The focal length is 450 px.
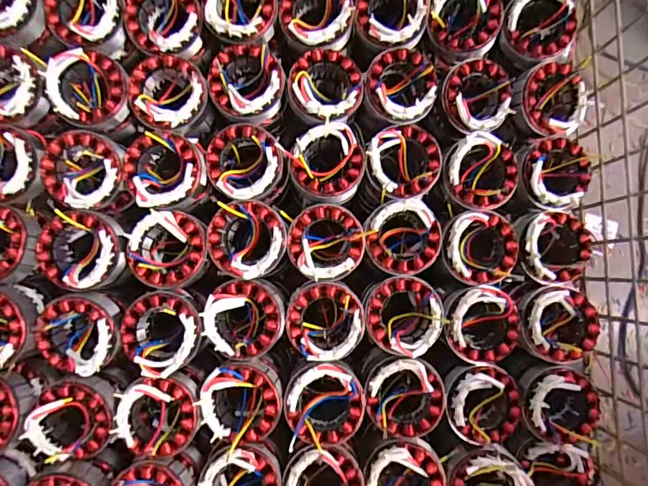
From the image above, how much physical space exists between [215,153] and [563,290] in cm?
43.2

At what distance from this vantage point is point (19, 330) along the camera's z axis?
472 mm

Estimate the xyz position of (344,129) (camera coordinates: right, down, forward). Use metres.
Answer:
(0.023, -0.132, 0.517)

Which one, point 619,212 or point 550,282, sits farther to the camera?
point 619,212

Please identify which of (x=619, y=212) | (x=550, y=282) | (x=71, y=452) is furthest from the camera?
(x=619, y=212)

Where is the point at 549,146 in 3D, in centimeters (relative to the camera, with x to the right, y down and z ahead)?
(26.9, -11.5, 53.2)

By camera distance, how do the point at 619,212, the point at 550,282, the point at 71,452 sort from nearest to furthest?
the point at 71,452
the point at 550,282
the point at 619,212

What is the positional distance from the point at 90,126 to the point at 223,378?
0.326m

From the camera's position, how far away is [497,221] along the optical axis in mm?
521

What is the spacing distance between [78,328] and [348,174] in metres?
0.362

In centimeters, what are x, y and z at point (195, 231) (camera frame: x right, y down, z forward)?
(-14.4, -1.2, 49.8)

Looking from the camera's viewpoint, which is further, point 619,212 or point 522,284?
point 619,212

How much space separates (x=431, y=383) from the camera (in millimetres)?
490

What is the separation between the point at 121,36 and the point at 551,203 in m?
0.542

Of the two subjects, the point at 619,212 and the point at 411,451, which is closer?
the point at 411,451

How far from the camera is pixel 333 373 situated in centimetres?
48.6

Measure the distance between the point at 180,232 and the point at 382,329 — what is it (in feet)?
0.825

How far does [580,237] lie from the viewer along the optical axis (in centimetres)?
52.6

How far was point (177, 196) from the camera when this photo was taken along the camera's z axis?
0.495 metres

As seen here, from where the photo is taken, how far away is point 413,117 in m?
0.528

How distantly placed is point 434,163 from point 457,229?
82 millimetres

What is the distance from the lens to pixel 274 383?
494mm

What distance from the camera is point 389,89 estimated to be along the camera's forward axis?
565 millimetres
